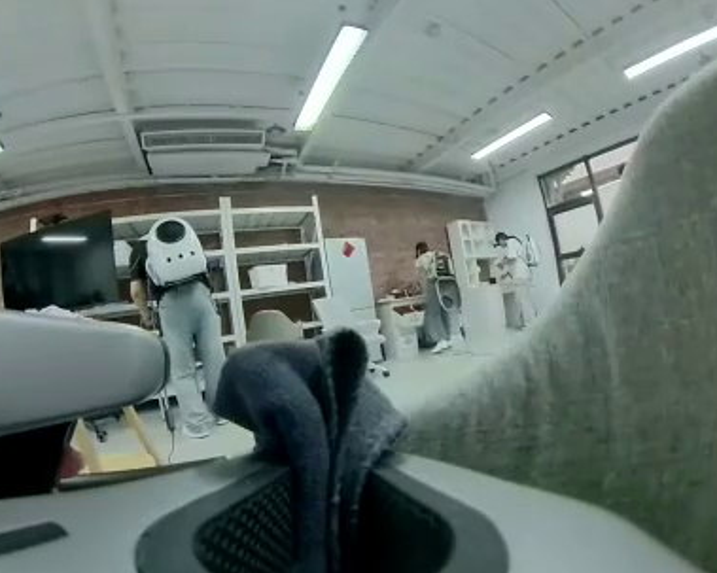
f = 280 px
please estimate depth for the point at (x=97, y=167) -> 269.2 cm
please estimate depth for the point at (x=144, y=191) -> 301.3 cm
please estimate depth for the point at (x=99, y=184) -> 267.3 cm
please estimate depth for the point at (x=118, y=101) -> 182.8 cm
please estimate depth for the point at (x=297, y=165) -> 357.2 cm
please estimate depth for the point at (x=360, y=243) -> 347.0 cm
